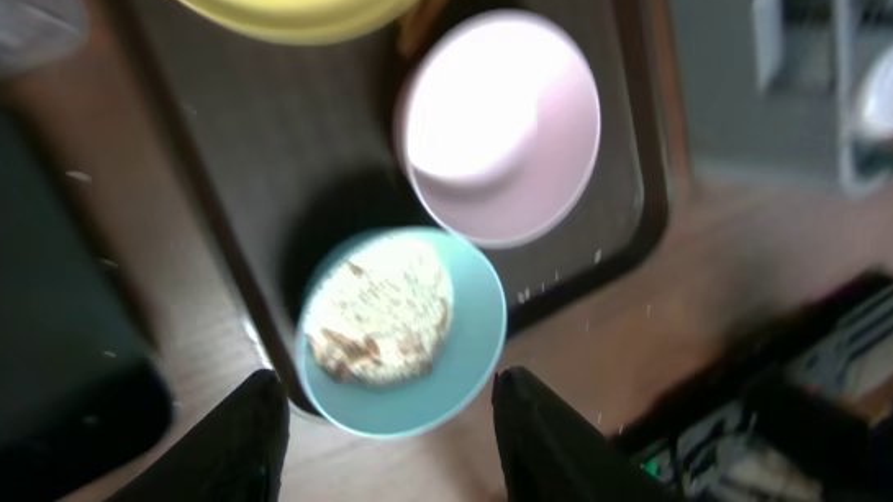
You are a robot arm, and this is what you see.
**Question:** Is the black tray @ <276, 110> closer to the image's left edge than to its right edge?
**Answer:** yes

**Question:** Pulling the black tray @ <276, 110> to centre it in the picture: is the leading edge its right or left side?
**Answer:** right

